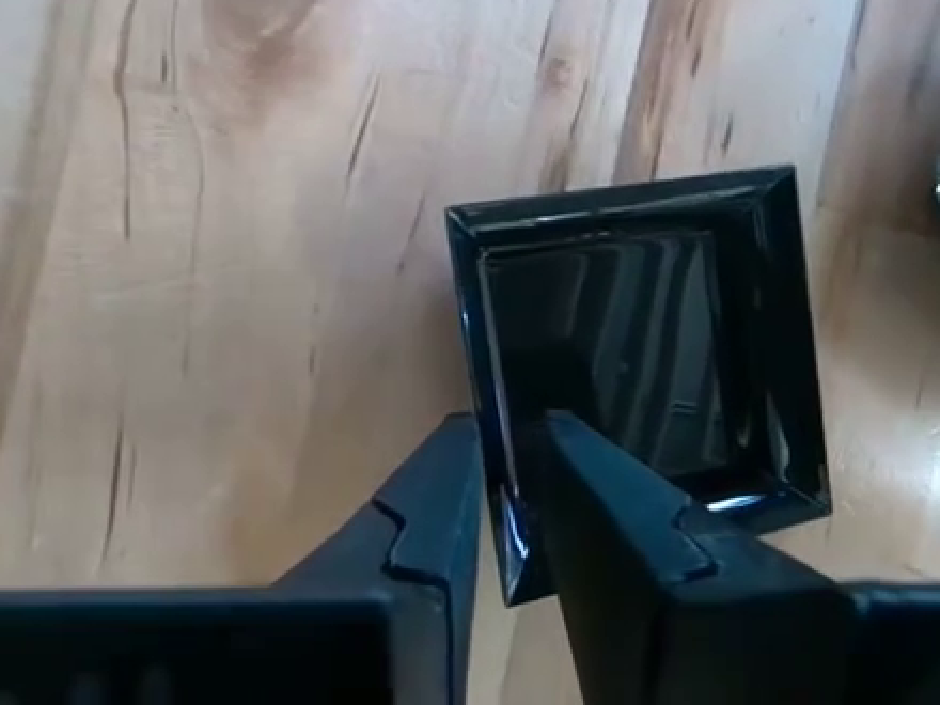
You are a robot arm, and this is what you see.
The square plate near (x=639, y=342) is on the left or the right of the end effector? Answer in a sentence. For alignment with the square plate near (x=639, y=342), the direction of travel is right.
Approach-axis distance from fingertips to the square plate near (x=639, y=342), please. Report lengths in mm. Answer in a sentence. Counting only the direction the gripper points, the square plate near (x=639, y=342) is ahead of the jaw tips by 13 mm.
